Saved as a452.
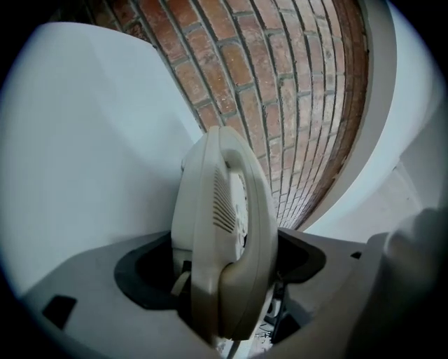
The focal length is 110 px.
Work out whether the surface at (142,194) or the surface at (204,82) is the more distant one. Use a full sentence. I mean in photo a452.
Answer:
Between the surface at (204,82) and the surface at (142,194), the one that lies farther from the camera is the surface at (204,82).
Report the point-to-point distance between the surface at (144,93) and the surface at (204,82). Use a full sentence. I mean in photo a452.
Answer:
As the crow flies, the surface at (144,93) to the surface at (204,82) is 16.9 cm.
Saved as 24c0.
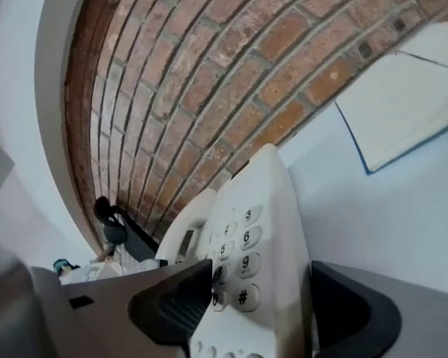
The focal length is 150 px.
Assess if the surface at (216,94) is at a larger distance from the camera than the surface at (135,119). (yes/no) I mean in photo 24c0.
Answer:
no
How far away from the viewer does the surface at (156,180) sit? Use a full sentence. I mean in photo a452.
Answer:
Relative to the camera, the surface at (156,180) sits at a depth of 10.2 cm.
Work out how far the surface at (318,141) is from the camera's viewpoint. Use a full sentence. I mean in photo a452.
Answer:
The estimated depth of the surface at (318,141) from the camera is 34.8 cm.
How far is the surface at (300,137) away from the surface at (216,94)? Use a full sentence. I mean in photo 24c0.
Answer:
A string stretched from the surface at (300,137) to the surface at (216,94) would measure 19.3 cm.
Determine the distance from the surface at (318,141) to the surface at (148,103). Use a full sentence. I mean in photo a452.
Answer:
The 3D distance between the surface at (318,141) and the surface at (148,103) comes to 55.8 cm.
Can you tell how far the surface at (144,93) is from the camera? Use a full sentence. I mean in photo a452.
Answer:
Looking through the camera, the surface at (144,93) is about 9.9 cm away.
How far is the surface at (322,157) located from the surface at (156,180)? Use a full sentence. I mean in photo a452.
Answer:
In the real scene, the surface at (322,157) and the surface at (156,180) are separated by 65.0 cm, point to point.
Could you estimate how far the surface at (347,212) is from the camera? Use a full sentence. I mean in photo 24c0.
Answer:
The surface at (347,212) appears at a camera distance of 9.5 cm.
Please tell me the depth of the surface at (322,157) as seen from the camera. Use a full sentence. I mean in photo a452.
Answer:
The camera is separated from the surface at (322,157) by 41.3 cm.
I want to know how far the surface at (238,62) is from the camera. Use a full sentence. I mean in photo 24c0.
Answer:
The image puts the surface at (238,62) at a depth of 24.6 cm.
